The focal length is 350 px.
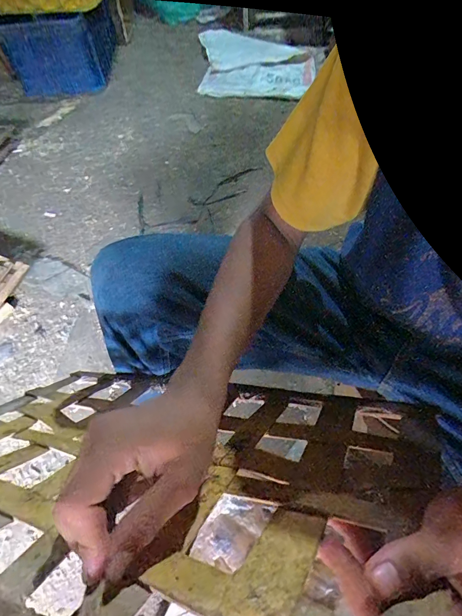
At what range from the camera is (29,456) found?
0.356 m

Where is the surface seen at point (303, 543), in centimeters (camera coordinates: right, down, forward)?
(4.4, 14.3, 21.1)

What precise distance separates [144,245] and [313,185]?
0.200 meters

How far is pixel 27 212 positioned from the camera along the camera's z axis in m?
1.292

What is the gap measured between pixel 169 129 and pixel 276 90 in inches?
20.87

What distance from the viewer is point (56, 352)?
0.937 m

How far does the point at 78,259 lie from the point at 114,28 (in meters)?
1.052

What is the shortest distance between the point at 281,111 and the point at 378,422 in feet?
5.095

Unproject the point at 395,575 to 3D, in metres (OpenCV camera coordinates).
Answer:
(0.083, 0.134, 0.175)

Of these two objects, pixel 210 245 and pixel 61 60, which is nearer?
pixel 210 245

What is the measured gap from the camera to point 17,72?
162.9 cm

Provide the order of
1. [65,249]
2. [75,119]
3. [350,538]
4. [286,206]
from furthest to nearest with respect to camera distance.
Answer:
[75,119] > [65,249] > [286,206] > [350,538]

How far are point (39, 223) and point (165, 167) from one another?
513mm

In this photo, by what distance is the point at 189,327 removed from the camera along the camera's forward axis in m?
0.415

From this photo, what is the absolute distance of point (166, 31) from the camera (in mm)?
1720

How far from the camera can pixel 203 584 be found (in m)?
0.195

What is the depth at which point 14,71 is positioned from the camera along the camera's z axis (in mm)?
1593

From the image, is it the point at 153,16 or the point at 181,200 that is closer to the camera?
the point at 181,200

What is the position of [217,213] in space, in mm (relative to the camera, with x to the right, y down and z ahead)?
(-46, -333, 1232)

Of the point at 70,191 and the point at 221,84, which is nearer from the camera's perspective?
the point at 70,191

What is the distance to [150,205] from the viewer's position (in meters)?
1.258

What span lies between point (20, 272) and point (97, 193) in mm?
423

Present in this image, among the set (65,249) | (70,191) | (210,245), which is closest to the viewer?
(210,245)
